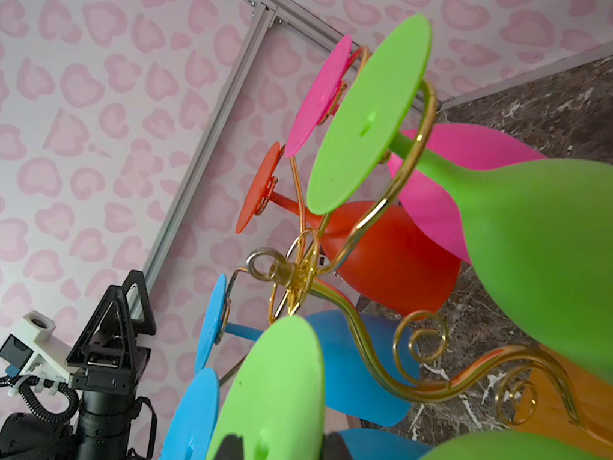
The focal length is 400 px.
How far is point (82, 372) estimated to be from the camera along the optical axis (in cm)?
39.6

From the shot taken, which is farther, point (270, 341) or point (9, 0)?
point (9, 0)

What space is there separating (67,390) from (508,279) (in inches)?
17.45

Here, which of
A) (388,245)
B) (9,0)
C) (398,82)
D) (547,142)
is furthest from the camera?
(9,0)

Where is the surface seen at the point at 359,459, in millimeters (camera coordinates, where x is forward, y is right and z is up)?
(257, 32, -134)

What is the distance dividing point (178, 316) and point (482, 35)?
0.698 m

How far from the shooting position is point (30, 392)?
410mm

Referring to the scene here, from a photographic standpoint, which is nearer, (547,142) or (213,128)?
(547,142)

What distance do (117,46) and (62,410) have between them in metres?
0.577

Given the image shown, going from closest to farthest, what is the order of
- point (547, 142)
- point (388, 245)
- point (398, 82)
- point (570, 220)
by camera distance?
point (398, 82), point (570, 220), point (388, 245), point (547, 142)

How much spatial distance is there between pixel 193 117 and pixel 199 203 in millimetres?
155

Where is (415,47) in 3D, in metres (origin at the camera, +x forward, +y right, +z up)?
(0.133, 0.035, 0.056)

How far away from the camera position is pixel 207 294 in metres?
0.795

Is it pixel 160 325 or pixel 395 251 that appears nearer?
pixel 395 251

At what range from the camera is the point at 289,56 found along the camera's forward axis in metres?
0.805

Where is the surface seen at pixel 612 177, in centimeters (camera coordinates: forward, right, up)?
(16.3, 11.6, 1.9)

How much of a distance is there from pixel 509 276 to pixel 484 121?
588 millimetres

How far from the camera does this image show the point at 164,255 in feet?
2.436

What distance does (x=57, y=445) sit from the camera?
0.410 m

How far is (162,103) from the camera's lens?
74.0 cm

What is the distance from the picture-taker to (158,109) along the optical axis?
0.738 metres

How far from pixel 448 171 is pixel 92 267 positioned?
2.396 ft

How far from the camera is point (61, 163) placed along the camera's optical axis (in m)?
0.697
